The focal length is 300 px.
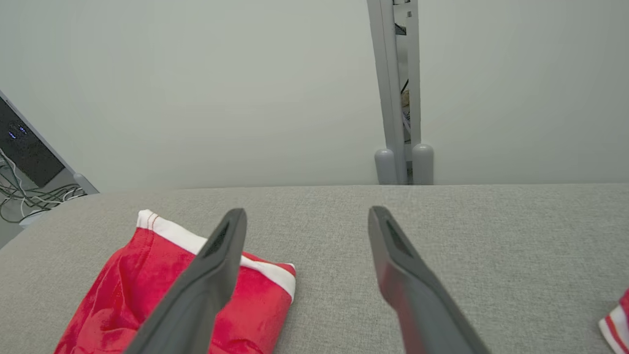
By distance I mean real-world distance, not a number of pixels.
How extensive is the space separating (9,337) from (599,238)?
602mm

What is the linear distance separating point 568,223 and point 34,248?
2.324 ft

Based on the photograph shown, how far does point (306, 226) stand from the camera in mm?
357

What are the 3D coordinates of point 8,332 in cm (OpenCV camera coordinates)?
(-34.5, 17.7, 31.7)

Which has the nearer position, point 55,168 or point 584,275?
point 584,275

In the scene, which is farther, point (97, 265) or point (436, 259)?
point (97, 265)

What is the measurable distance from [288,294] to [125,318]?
131 mm

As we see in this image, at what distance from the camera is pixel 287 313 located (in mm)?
272

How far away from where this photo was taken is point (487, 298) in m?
0.251

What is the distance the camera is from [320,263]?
1.020 ft

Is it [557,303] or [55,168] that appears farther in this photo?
[55,168]

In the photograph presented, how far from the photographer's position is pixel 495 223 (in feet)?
1.005

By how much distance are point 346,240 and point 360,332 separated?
0.098 metres

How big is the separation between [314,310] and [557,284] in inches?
7.86

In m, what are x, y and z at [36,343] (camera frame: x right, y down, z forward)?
(-0.290, 0.175, 0.297)

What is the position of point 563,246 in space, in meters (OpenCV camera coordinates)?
(0.219, 0.062, 0.272)

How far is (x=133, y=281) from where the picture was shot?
0.261m

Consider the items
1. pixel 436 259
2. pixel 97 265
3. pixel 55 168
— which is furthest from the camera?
pixel 55 168

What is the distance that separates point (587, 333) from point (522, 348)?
0.048 m

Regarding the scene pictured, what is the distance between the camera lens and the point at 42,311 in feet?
1.091

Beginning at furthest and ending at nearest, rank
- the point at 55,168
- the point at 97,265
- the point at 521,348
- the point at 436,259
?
1. the point at 55,168
2. the point at 97,265
3. the point at 436,259
4. the point at 521,348

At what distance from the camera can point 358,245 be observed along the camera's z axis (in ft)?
1.044

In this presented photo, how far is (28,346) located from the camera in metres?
0.296
